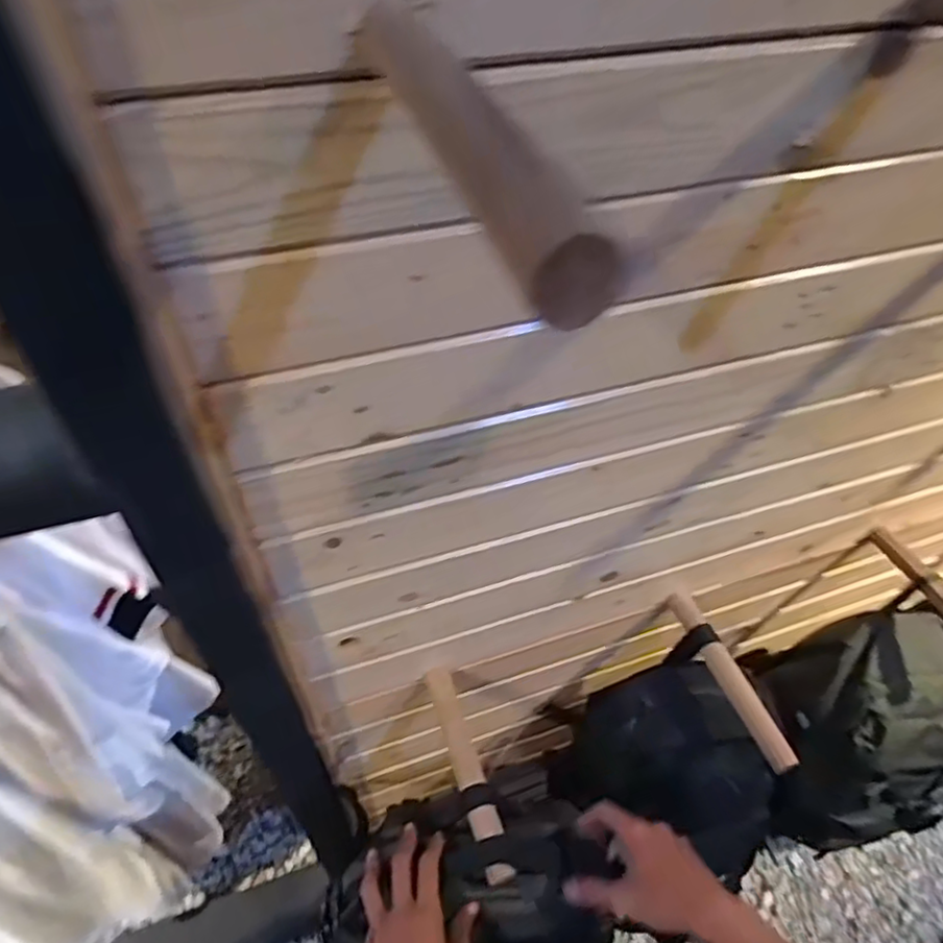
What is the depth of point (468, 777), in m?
0.64
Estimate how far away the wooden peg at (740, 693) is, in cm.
71.8
